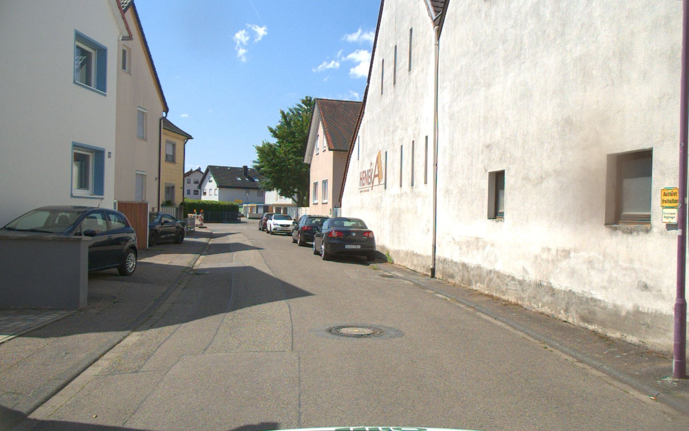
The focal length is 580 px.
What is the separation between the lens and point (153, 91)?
29.3m

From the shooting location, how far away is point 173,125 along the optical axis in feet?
140

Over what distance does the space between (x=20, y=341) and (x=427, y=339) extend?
4.84 metres

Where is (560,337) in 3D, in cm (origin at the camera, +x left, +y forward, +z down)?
(-279, 769, 158)

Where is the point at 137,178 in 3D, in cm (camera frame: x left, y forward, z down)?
(1024, 2787, -152)

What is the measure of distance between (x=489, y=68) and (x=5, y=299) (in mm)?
9463

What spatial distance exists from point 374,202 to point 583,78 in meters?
13.4

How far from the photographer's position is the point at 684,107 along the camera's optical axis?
258 inches

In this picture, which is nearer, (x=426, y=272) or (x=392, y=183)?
(x=426, y=272)

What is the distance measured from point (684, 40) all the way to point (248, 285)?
8.88 meters

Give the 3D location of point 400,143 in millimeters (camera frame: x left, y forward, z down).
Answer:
(-1585, 18143, -2054)

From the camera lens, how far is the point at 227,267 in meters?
16.4

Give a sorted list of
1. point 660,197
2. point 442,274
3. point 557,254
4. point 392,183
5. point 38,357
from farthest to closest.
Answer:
1. point 392,183
2. point 442,274
3. point 557,254
4. point 660,197
5. point 38,357

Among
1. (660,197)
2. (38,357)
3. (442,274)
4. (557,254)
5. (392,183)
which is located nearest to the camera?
(38,357)

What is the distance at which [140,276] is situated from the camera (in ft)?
44.5

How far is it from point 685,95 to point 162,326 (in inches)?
284

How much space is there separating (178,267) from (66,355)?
988 cm

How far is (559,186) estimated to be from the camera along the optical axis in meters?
9.04

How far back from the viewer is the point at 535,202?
9799mm

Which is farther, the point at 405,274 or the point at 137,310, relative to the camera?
the point at 405,274

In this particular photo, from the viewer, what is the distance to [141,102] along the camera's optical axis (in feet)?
91.6

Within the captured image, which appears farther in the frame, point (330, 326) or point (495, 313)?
point (495, 313)

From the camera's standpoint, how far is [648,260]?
7.08 meters
